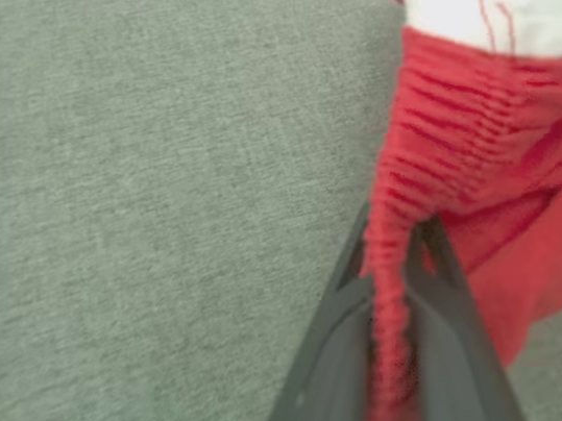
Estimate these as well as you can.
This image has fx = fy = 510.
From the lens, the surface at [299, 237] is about 14.5 centimeters away.
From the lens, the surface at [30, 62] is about 18.5 centimeters away.
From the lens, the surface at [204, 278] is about 14.2 centimeters away.
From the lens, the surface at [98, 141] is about 16.6 centimeters away.
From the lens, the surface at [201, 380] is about 13.2 centimeters away.
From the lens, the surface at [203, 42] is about 18.3 centimeters away.
